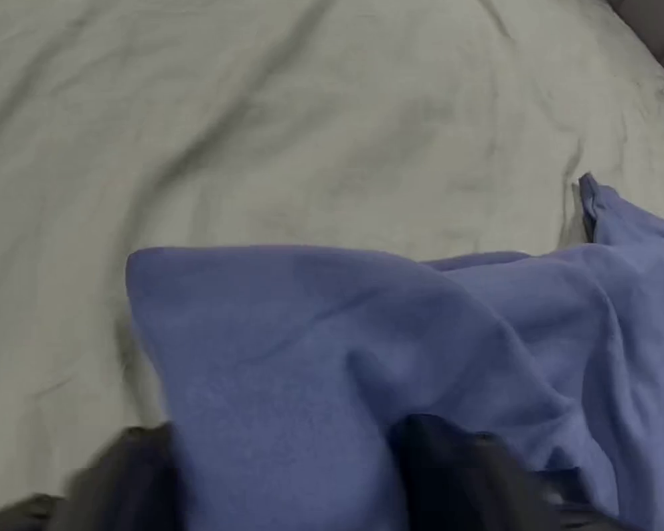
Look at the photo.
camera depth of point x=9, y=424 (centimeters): 9.1
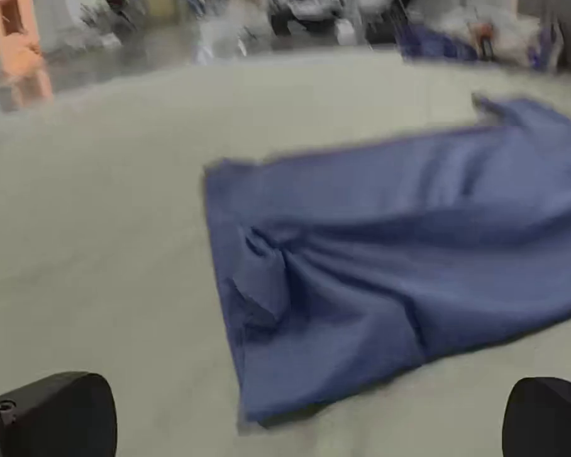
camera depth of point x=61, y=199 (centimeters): 41.2
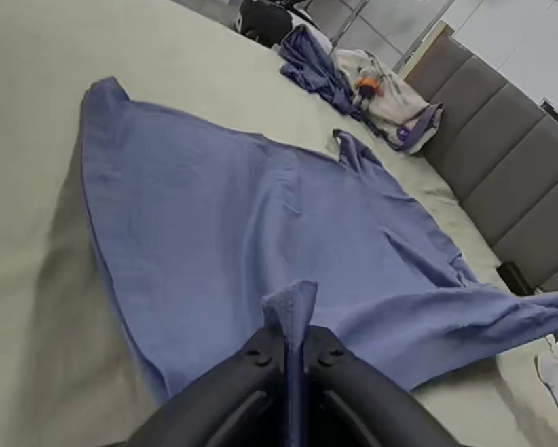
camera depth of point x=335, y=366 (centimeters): 8.9
